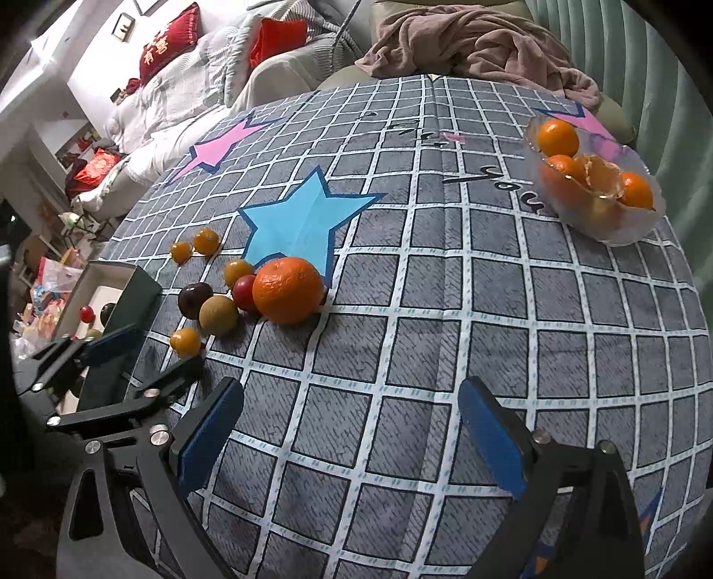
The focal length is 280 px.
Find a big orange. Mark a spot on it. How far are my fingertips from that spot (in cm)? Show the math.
Where the fingertips would meet: at (352, 380), depth ≈ 12.9 cm
Big orange: at (288, 288), depth ≈ 13.8 cm
Ahead = object depth − fingertip depth = 13.8 − 12.9 = 0.9 cm
Right of the fingertips ≈ -3.2 cm
Down from the fingertips ≈ -4.5 cm
Straight-line distance = √(ahead² + right² + down²) = √(0.9² + (-3.2)² + (-4.5)²) = 5.6 cm
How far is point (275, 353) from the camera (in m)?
0.150
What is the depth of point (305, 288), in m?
0.139
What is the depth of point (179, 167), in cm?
39.0
